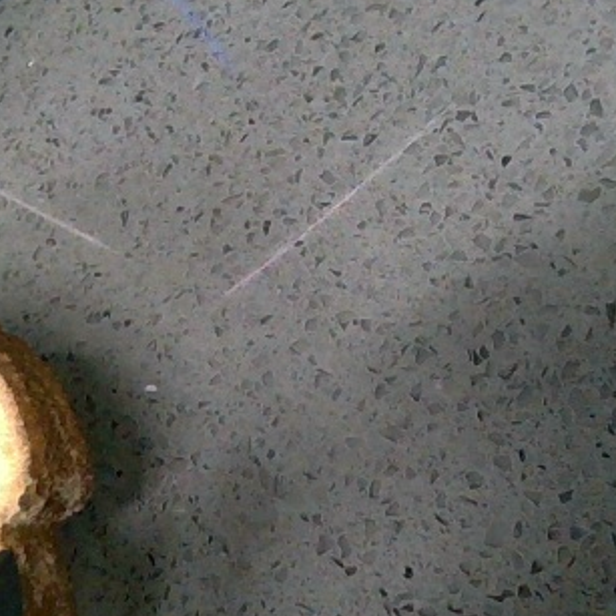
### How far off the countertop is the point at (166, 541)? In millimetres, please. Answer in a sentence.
Its height is 0 mm.

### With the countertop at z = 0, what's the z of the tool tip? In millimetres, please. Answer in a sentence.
The tips are 34 mm up.

